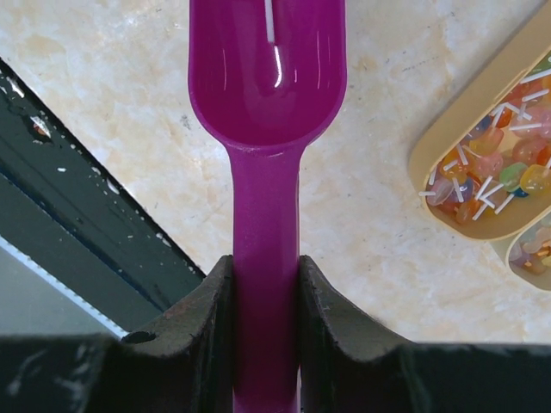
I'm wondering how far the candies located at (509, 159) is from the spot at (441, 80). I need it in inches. 3 inches.
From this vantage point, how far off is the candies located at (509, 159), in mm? 274 millimetres.
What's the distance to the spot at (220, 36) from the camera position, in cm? 14 centimetres.
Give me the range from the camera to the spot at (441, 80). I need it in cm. 26 centimetres.
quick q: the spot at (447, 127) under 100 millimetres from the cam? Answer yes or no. No.
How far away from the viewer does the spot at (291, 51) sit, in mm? 138 millimetres.
